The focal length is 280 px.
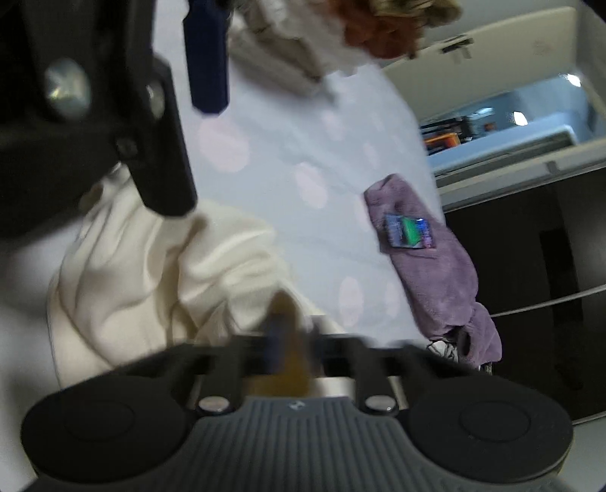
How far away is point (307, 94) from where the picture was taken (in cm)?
44.1

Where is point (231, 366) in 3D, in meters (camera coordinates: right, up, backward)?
(-0.020, -0.030, -0.074)

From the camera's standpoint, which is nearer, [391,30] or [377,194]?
[391,30]

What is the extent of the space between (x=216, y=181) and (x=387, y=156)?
1.822 ft

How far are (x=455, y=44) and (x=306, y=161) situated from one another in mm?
1960

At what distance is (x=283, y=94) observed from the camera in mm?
382

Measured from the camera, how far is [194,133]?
24.5cm

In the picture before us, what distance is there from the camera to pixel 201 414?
54 millimetres

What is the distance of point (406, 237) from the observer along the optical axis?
54.7 cm

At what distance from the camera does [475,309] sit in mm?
634

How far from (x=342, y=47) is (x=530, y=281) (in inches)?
65.98

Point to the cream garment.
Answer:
[152, 271]

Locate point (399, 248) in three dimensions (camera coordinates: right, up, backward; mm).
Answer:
(183, 17, -549)

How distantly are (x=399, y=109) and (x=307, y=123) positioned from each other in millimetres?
840

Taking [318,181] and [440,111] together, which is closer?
[318,181]

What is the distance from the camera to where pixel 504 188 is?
157.5cm

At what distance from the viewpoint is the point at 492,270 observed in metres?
1.523
